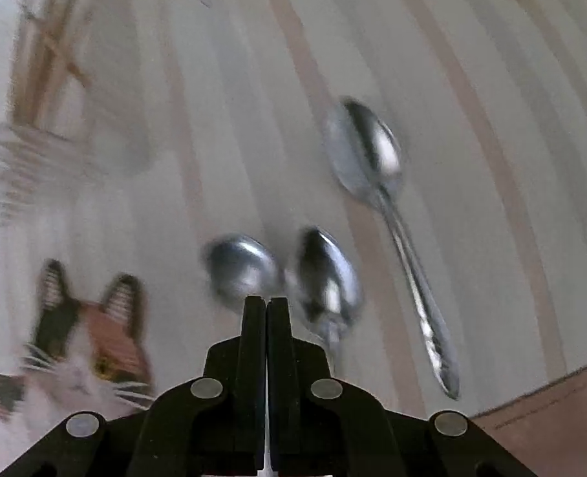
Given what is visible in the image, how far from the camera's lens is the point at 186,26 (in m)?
0.254

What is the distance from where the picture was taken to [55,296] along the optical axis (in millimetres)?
249

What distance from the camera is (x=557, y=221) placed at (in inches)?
7.48

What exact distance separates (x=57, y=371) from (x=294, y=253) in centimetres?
19.4

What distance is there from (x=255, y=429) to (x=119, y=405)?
8.01 inches

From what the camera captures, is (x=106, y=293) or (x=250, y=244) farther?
(x=106, y=293)

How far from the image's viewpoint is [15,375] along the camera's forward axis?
24.8 centimetres

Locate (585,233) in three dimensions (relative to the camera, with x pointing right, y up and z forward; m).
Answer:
(0.169, -0.001, 0.185)

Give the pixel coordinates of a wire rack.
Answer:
[9,156]

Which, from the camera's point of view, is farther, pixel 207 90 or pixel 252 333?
pixel 207 90

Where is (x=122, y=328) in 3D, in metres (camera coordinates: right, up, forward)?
(-0.108, -0.060, 0.235)

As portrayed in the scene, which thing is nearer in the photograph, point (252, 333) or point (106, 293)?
point (252, 333)

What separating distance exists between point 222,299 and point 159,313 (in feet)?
0.140

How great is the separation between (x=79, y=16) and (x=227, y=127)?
19.9 centimetres

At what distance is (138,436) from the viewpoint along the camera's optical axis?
0.067 meters

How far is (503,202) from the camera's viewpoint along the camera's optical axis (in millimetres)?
199

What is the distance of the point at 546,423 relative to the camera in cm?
17.5

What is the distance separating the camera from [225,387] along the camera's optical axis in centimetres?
7.8
